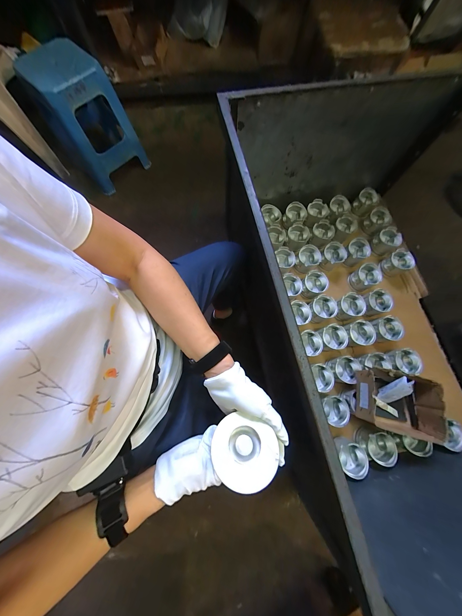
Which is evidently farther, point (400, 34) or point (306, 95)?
point (400, 34)

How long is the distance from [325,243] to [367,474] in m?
0.820

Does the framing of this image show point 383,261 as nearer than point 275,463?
No

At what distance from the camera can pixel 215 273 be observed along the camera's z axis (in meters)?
0.532

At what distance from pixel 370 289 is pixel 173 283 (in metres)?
0.833

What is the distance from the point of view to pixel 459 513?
0.473 meters

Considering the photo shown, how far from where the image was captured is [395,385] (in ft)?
2.100

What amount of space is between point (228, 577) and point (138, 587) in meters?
0.335

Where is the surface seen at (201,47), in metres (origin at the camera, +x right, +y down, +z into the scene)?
(-0.207, -1.814, 1.432)

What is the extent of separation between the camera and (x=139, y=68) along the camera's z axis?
1230 mm

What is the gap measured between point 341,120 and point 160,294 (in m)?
0.826

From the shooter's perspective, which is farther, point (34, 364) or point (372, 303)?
point (372, 303)

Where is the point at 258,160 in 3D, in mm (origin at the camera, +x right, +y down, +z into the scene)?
(93, -507, 709)

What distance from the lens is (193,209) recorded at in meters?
1.244

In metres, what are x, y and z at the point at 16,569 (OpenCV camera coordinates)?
(-0.244, 0.297, 0.234)

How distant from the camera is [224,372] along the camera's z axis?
11.73 inches

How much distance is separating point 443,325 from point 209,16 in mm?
2059

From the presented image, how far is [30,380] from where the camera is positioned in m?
0.149

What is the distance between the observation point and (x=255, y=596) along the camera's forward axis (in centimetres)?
77.5

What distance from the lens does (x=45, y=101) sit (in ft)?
2.801

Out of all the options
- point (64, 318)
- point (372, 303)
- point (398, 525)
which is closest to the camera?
point (64, 318)

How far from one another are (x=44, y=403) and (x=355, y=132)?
1041mm

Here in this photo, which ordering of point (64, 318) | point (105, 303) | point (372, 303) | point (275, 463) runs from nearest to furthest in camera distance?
1. point (64, 318)
2. point (105, 303)
3. point (275, 463)
4. point (372, 303)
